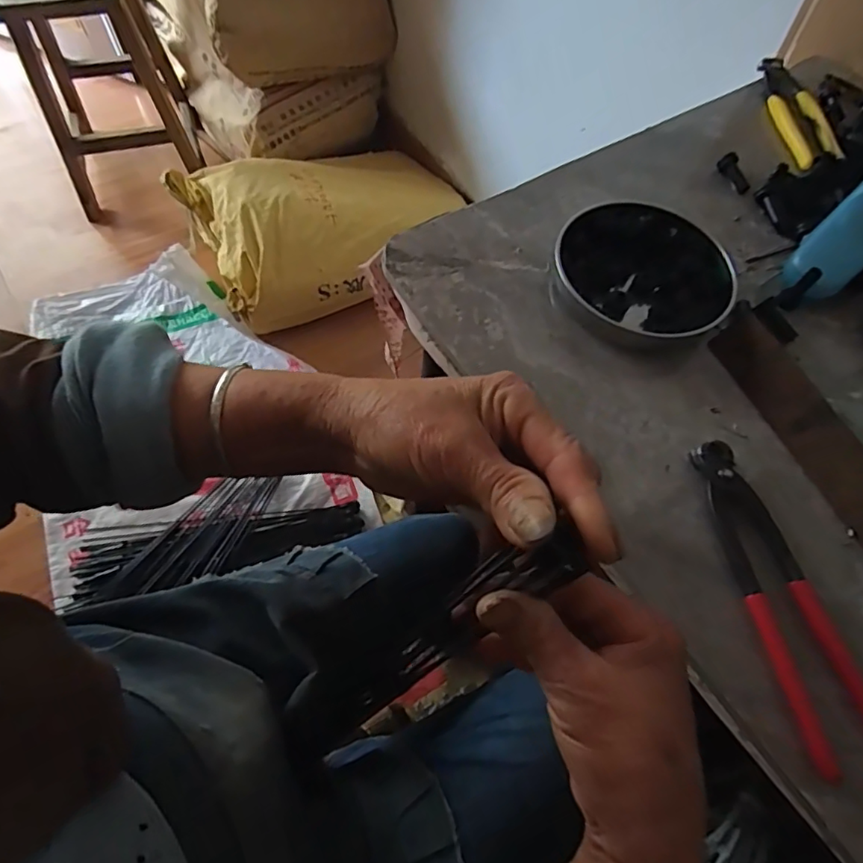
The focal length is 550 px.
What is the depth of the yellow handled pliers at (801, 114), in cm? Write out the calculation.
Edges: (766, 57), (819, 157)
Actual size parallel to the image plane ≈ 11.6 cm
Size in the image = √((819 − 766)² + (157 − 57)²) = 113 px
Depth = focal length × actual size ÷ size in the image = 550 × 11.6 ÷ 113 = 56.5 cm
